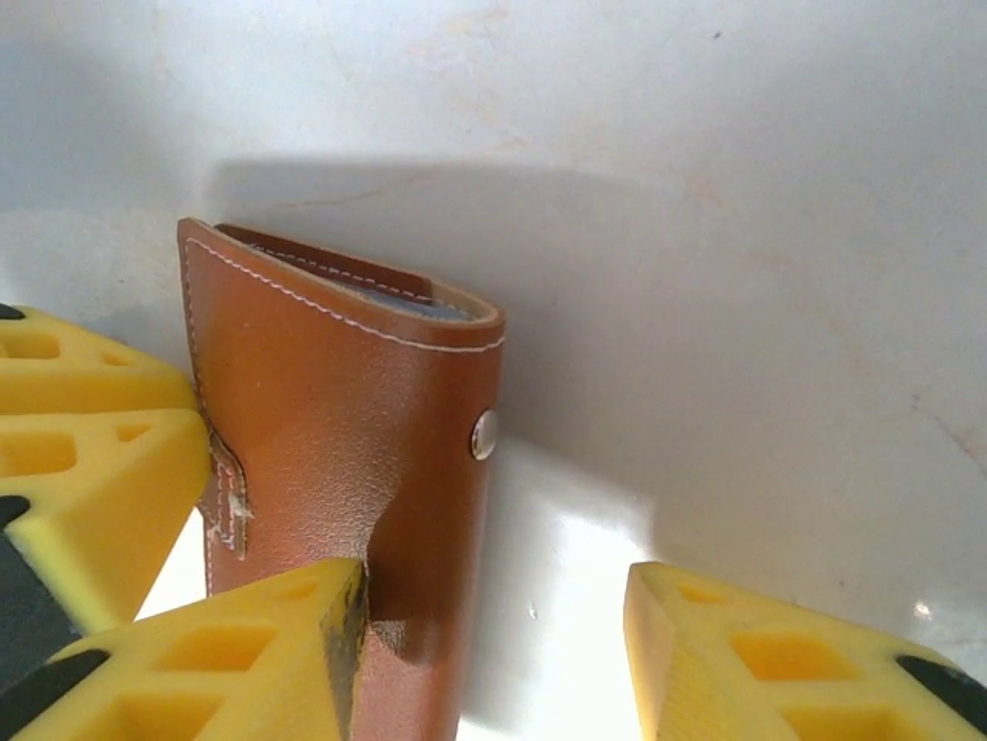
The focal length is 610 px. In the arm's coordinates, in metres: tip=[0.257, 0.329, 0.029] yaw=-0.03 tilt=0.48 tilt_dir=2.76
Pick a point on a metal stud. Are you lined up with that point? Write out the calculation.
Metal stud: at (485, 437)
Going straight down, the gripper lands at: (539, 534)
Gap right in the picture ≈ -0.002 m
Gap up in the picture ≈ 0.025 m
Picture right, in the arm's axes = (cos(yaw), sin(yaw)) = (cos(-0.03), sin(-0.03)) = (1.000, -0.030)
Picture up, in the arm's axes = (-sin(yaw), cos(yaw)) = (0.030, 1.000)
Move = gap right * picture right + gap up * picture up = -0.002 * (1.000, -0.030) + 0.025 * (0.030, 1.000) = (-0.001, 0.025) m
New position = tip + move = (0.257, 0.329) + (-0.001, 0.025) = (0.256, 0.354) m
Length of the move = sqrt((-0.001)^2 + 0.025^2) = 0.025 m
Lined up (within 0.02 m)? 0.025 >= 0.02, so no
